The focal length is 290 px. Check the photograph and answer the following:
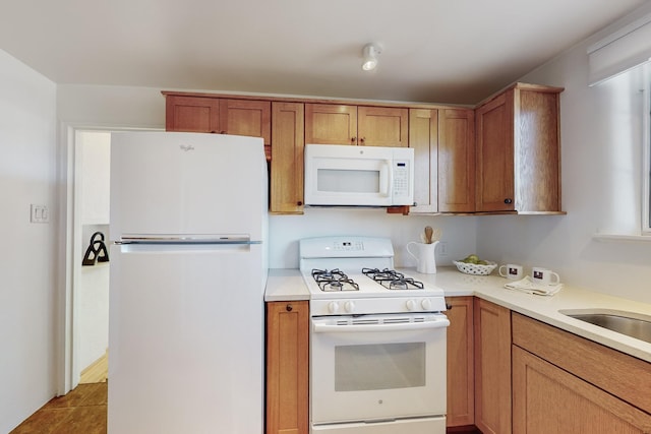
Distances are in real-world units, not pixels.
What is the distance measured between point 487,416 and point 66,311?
2.91 metres

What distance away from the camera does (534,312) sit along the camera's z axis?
4.31 ft

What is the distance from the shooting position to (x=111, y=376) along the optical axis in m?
1.36

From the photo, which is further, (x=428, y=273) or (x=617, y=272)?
(x=428, y=273)

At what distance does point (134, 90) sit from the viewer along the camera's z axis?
7.22 feet

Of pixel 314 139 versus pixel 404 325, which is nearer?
pixel 404 325

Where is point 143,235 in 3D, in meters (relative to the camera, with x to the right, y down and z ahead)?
(-0.86, 0.09, 1.37)

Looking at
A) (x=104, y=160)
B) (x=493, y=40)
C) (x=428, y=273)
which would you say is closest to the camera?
(x=493, y=40)

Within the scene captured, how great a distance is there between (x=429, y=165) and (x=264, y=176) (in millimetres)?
1202

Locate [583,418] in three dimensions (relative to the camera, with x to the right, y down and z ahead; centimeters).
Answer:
(98, 77, 110)

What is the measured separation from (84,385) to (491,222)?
3.49 meters

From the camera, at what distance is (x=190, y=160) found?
55.1 inches

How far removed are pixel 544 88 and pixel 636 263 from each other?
1.08 m

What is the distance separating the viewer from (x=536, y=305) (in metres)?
1.40

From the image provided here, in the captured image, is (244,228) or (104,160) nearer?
(244,228)

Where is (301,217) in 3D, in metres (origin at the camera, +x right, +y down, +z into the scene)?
(-0.19, 0.00, 2.34)

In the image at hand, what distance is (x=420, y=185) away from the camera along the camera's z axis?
2115 millimetres

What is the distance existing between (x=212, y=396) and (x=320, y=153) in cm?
148

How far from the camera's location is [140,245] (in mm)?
1388

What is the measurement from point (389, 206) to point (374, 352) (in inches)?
38.5

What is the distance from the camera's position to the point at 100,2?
4.40ft

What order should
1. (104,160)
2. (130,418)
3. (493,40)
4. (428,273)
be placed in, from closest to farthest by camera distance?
1. (130,418)
2. (493,40)
3. (428,273)
4. (104,160)

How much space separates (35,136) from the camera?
6.51 ft
